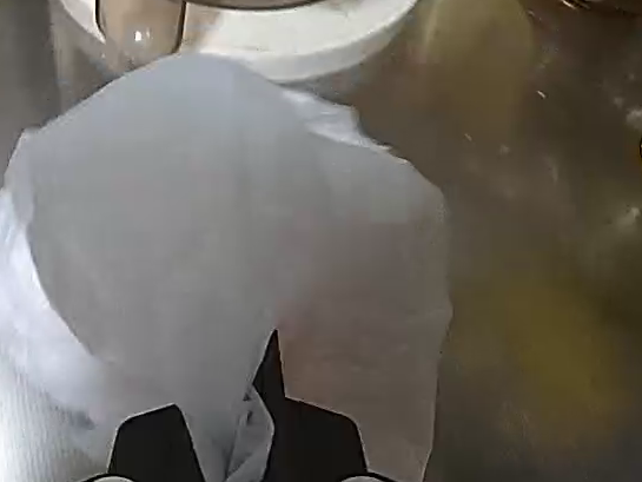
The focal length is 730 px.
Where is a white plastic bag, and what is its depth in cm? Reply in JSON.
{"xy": [194, 212], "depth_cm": 10.5}
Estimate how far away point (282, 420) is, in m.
0.09
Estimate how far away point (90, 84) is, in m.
0.24
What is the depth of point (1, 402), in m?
0.17
